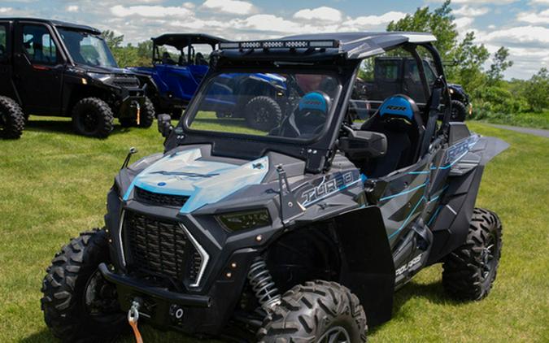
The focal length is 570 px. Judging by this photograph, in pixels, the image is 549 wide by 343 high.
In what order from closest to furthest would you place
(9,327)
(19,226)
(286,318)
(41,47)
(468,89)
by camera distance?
(286,318) → (9,327) → (19,226) → (41,47) → (468,89)

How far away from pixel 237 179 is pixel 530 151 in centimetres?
1569

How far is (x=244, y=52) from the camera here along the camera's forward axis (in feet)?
13.6

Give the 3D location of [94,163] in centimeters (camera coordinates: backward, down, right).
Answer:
(-1037, -14, -326)

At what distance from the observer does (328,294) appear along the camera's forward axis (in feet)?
10.4

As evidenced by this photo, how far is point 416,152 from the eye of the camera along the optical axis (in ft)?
15.8

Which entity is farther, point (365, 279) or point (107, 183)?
point (107, 183)

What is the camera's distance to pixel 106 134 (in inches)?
476

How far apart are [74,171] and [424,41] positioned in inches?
271

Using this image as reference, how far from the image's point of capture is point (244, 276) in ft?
10.1

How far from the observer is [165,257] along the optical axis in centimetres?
323

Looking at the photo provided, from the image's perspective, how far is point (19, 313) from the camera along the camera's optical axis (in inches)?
180

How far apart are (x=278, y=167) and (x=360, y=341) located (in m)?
1.15

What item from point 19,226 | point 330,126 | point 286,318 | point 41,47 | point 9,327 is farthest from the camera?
point 41,47

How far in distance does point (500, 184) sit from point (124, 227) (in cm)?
1007

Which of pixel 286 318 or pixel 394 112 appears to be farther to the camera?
pixel 394 112

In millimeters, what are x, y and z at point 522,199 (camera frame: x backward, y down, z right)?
(-10375, 510, 4508)

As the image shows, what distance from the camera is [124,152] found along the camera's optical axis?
11422mm

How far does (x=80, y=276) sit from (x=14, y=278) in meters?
1.91

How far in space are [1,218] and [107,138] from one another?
5.31m

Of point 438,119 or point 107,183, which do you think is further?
point 107,183

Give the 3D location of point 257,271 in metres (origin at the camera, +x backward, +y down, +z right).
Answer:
(-3.20, 0.56, -0.10)

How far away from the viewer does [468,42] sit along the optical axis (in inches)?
1640
